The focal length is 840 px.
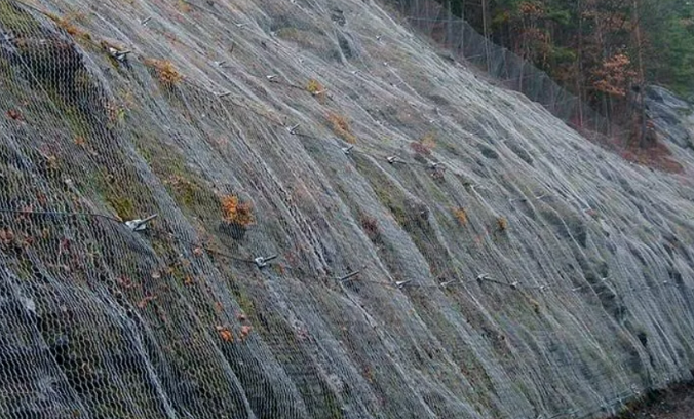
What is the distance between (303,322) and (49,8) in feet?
18.0

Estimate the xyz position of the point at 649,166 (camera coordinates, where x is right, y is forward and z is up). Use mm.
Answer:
(13942, 37810, 1973)

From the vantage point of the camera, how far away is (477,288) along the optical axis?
14083 millimetres

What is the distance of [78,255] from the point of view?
700 cm

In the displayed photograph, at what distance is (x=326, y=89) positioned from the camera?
1791 centimetres

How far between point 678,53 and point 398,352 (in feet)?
136

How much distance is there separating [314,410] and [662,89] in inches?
1806

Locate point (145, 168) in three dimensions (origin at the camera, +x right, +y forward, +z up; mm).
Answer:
(-2033, 8749, 409)

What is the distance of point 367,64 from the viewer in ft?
75.2

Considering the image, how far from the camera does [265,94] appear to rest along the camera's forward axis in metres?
14.6

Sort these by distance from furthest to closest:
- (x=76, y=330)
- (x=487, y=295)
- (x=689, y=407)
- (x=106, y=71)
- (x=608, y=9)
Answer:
(x=608, y=9) → (x=689, y=407) → (x=487, y=295) → (x=106, y=71) → (x=76, y=330)

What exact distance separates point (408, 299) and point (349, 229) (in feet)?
4.21

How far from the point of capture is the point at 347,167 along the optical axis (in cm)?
1335

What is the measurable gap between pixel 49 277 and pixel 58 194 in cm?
102

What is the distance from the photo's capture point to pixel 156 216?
8.18m

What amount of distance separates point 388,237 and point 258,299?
421 cm

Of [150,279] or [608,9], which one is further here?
[608,9]

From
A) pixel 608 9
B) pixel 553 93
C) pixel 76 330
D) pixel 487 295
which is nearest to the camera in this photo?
pixel 76 330

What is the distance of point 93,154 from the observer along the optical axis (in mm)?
8245

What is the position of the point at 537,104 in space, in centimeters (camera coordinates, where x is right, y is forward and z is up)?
(752, 3276, 416)

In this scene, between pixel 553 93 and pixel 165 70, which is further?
pixel 553 93

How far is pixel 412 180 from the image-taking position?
49.5 feet
